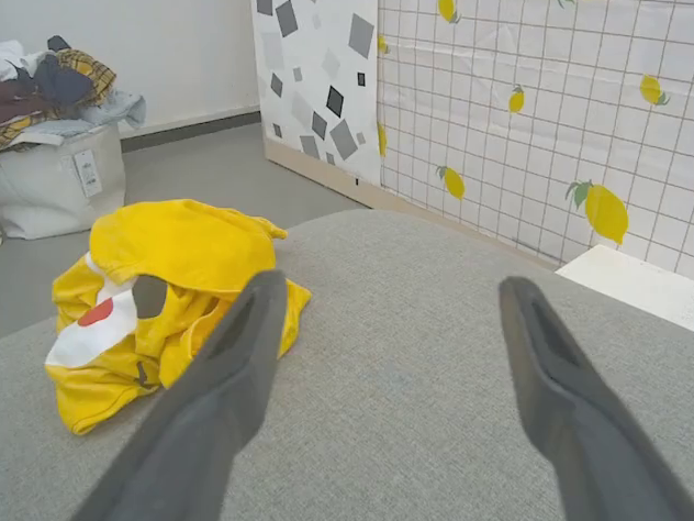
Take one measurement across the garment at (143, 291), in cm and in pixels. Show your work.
Actual span ≈ 14.9 cm
Edges: (56, 394), (215, 208)
Span in the image = √((215 − 56)² + (394 − 208)²) = 245 px
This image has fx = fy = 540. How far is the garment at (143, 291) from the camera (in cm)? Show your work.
Depth = focal length × actual span ÷ span in the image = 540 × 14.9 ÷ 245 = 32.8 cm
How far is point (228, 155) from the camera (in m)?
1.83
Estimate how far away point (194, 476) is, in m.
0.07
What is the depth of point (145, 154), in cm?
188.4
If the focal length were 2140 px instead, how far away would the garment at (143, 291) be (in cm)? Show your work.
Depth = focal length × actual span ÷ span in the image = 2140 × 14.9 ÷ 245 = 130.1 cm
